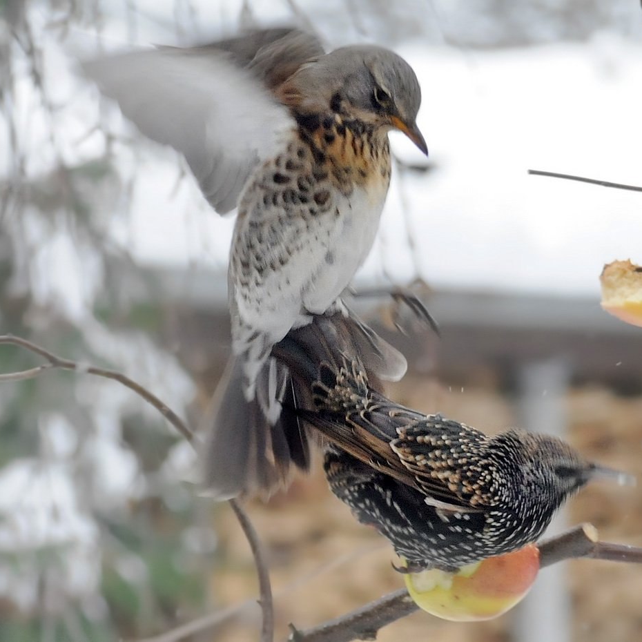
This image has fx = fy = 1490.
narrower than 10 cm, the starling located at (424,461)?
yes

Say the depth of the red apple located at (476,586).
83.9 cm

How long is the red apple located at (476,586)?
7.1 cm

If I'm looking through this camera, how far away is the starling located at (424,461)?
78.6 cm

